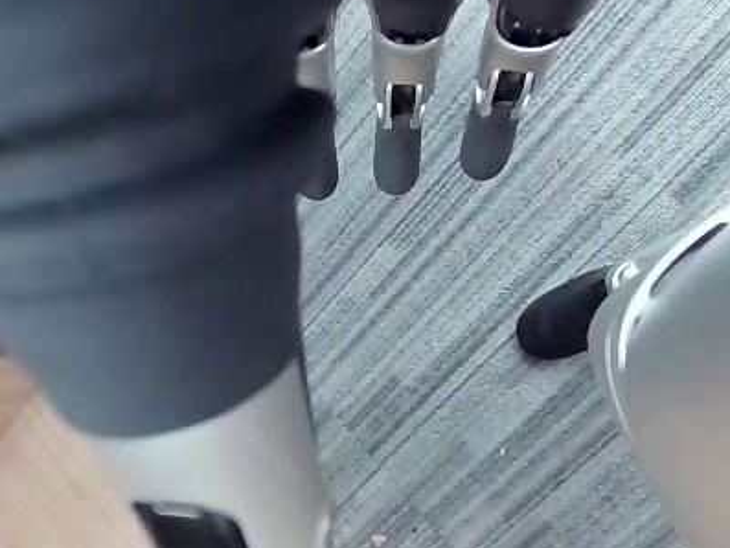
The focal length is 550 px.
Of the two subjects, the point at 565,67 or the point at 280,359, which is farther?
the point at 565,67

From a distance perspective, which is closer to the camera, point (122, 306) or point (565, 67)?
point (122, 306)

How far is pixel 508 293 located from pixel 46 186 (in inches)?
22.72

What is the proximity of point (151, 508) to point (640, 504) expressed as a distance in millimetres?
593

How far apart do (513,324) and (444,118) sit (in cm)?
23.4

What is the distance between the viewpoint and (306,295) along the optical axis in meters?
0.66

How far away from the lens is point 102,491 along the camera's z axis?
64.3 centimetres

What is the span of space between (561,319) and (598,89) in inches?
9.06

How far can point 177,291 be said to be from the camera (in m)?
0.05

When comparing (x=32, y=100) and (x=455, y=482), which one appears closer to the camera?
(x=32, y=100)

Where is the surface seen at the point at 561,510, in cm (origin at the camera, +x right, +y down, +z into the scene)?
(19.7, 23.9, 56.0)

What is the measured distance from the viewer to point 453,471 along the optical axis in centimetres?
59.6

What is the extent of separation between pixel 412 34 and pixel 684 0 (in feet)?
1.85

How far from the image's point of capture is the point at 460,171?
0.62 metres

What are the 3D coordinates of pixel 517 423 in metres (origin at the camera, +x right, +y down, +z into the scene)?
(0.156, 0.156, 0.579)

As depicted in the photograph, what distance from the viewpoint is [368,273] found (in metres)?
0.64

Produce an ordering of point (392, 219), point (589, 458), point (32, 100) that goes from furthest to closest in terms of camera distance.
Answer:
1. point (392, 219)
2. point (589, 458)
3. point (32, 100)

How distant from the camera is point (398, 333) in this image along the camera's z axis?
0.62 metres

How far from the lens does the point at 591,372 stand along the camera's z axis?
559 mm

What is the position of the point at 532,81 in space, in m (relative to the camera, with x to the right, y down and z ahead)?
(0.040, -0.046, 0.141)

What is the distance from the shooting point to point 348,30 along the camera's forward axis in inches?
26.11

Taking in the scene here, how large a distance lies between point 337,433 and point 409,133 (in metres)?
0.53

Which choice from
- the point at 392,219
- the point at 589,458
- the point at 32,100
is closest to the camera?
the point at 32,100
